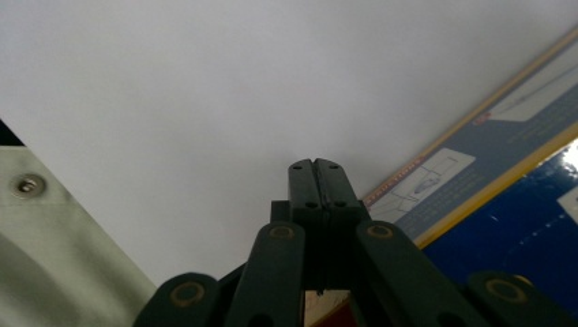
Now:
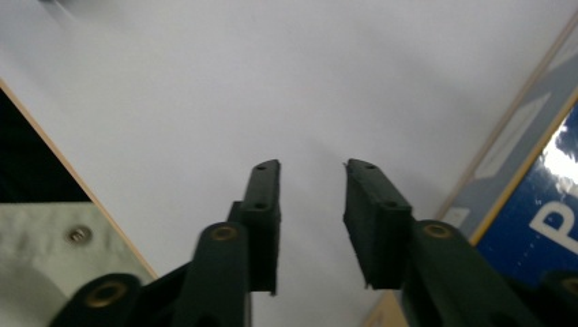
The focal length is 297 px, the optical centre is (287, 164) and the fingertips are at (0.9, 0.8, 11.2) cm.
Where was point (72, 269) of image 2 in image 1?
[27, 224]
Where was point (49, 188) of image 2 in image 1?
out of view
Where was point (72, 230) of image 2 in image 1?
[21, 180]
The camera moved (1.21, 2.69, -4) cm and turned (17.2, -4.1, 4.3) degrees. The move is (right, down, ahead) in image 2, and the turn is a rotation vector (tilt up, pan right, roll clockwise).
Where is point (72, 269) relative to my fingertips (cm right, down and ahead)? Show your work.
In image 1: (27, 224)
Lens distortion: small
With the camera's turn undone = (27, 224) rotated by (-17.2, 4.1, -4.3) degrees = (43, 340)
Shift in y = 340 - 269 = 71 px
Pixels from centre = 340 - 164 = 176 px
Depth = (focal length * move down - pixels from centre * move ahead) / shift = (297 * 2.69 - 176 * (-4)) / 71 = (798.93 - (-704)) / 71 = 1502.93 / 71 = 21.2 cm
Right of the camera ~ -15.6 cm
Down from the camera ~ 7.5 cm
From the fingertips = (right, down, depth) - fingertips = (-15.6, 7.5, 21.2) - (0.9, 0.8, 11.2) = (-16.5, 6.7, 10.0) cm
Is that point where the fingertips would close? no
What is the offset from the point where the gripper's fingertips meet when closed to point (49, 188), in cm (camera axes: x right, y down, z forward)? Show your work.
In image 1: out of view, so can't triangulate
Depth by eye ~ 22.3 cm
Right of the camera ~ -18.1 cm
Down from the camera ~ 1.9 cm
From the fingertips = (right, down, depth) - fingertips = (-18.1, 1.9, 22.3) - (0.9, 0.8, 11.2) = (-19.0, 1.1, 11.1) cm
Is that point where the fingertips would close? no
